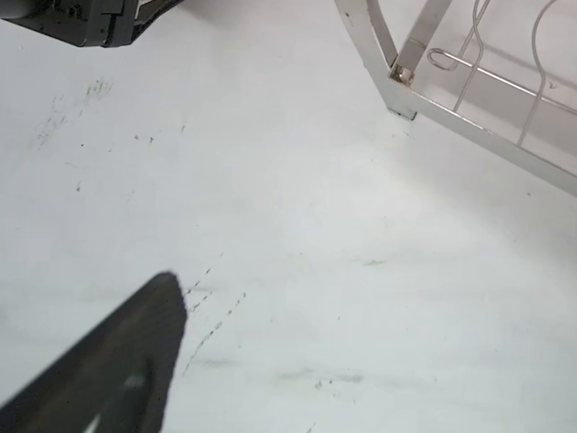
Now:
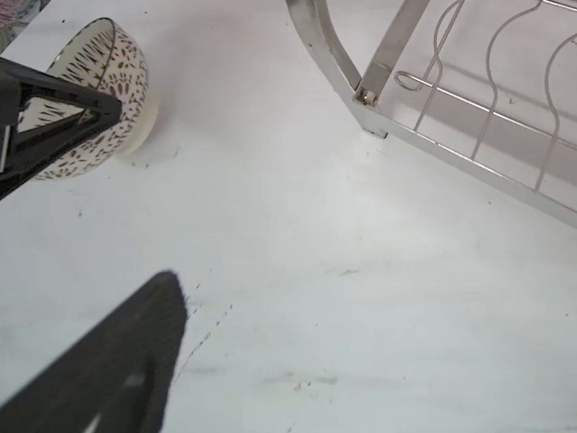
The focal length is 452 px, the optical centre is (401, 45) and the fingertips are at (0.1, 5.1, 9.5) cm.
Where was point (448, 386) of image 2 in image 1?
[483, 390]
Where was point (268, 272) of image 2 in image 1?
[286, 259]
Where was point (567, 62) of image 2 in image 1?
out of view
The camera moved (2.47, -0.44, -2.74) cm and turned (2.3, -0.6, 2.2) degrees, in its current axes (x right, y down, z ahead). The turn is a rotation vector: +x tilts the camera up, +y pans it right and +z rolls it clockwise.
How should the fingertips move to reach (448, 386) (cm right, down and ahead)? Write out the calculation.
Same point in image 1: (483, 390)
Lens distortion: small
Corrected for the turn = (483, 390) rotated by (-2.3, 0.6, -2.2) degrees = (505, 417)
Shift in x = 505 - 448 = 57 px
Pixels from centre = 505 - 401 = 104 px
Depth = (focal length * move right - pixels from centre * move ahead) / shift = (452 * 2.47 - 104 * (-2.74)) / 57 = (1116.44 - (-284.96)) / 57 = 1401.4 / 57 = 24.6 cm
Right of the camera: about 2.6 cm
Down from the camera: about 17.3 cm
Offset = (right, down, depth) - fingertips = (2.6, 17.3, 24.6) - (0.1, 5.1, 9.5) = (2.5, 12.2, 15.1) cm
Between the fingers? no
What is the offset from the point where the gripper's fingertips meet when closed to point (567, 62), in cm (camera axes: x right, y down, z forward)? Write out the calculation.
Same point in image 1: out of view, so can't triangulate
Estimated depth: about 31.7 cm
Right of the camera = (x - centre x) * depth / focal length = (567 - 401) * 31.7 / 452 = 11.6 cm
Down from the camera = (y - centre y) * depth / focal length = (62 - 45) * 31.7 / 452 = 1.2 cm
Offset = (right, down, depth) - fingertips = (11.6, 1.2, 31.7) - (0.1, 5.1, 9.5) = (11.5, -3.9, 22.2) cm
Between the fingers? no
